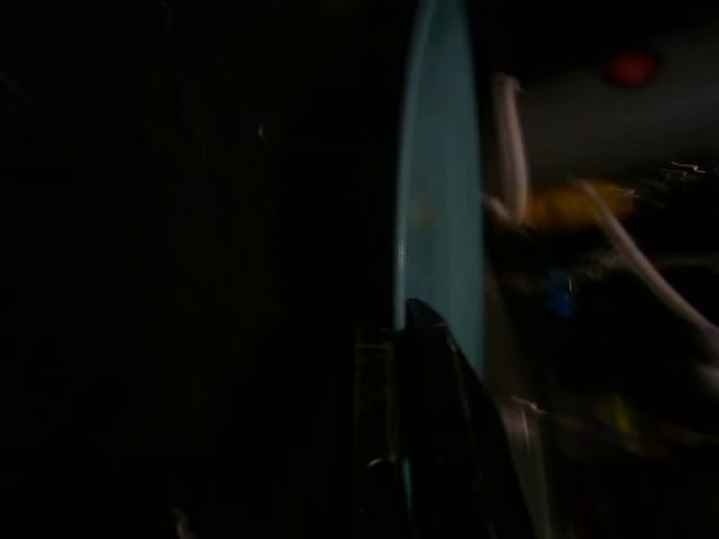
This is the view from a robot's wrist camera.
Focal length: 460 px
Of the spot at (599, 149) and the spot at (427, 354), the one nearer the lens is the spot at (427, 354).
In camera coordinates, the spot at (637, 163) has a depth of 44 centimetres.
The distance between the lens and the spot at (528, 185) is 48 centimetres.
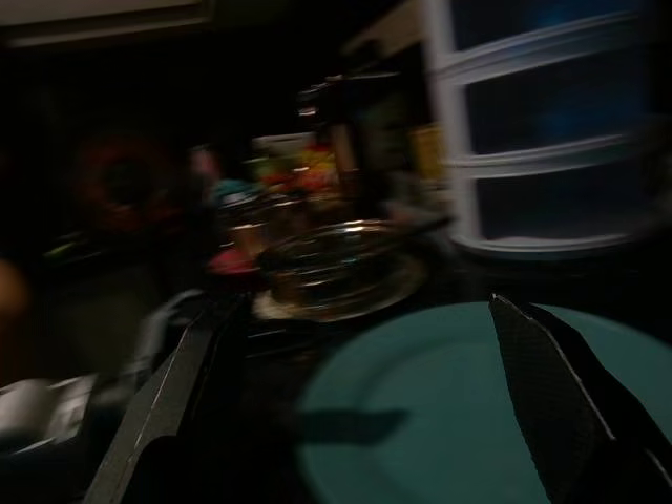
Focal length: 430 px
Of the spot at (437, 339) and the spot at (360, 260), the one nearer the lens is the spot at (437, 339).
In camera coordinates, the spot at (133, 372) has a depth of 25 centimetres.
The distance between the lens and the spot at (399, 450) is 22 centimetres.
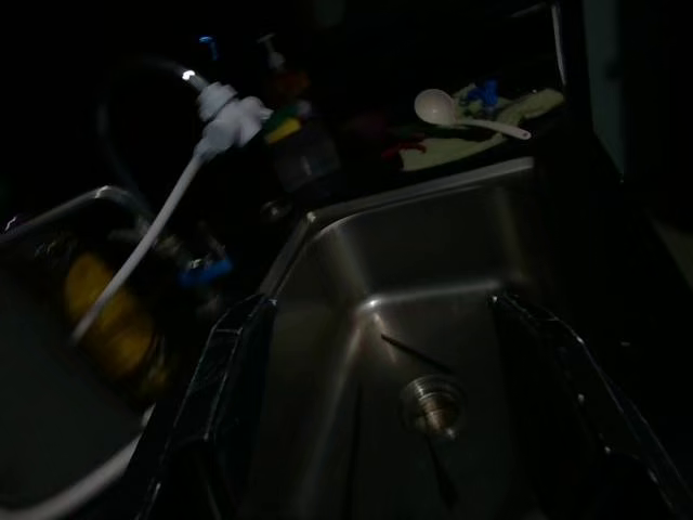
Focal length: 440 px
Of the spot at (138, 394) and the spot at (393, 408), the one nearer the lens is the spot at (138, 394).
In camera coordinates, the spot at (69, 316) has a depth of 44 centimetres.
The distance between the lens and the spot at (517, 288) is 70 centimetres.
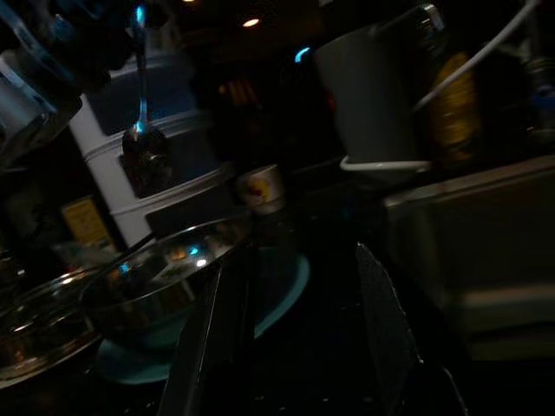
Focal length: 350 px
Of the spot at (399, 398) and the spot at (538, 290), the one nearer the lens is the spot at (399, 398).
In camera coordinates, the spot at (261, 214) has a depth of 67 centimetres.
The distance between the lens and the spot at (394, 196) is 56 centimetres.
